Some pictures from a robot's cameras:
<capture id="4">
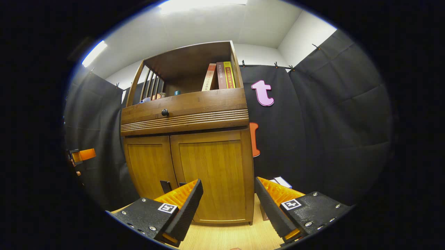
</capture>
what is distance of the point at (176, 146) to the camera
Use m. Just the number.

0.361

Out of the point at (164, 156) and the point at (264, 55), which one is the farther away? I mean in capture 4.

point at (264, 55)

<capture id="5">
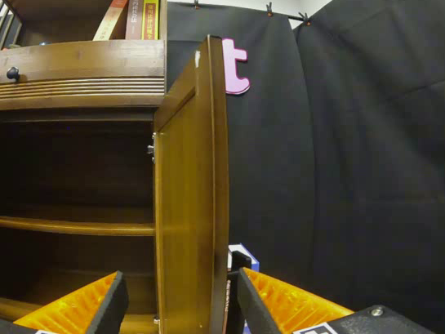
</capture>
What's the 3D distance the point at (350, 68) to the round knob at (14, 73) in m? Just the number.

1.067

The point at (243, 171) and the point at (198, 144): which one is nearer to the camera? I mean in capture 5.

point at (198, 144)

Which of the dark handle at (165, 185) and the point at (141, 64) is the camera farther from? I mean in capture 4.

point at (141, 64)

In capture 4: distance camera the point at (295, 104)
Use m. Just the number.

0.869

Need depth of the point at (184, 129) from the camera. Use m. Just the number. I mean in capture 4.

0.356

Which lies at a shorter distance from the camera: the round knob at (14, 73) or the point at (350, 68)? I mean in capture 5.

round knob at (14, 73)

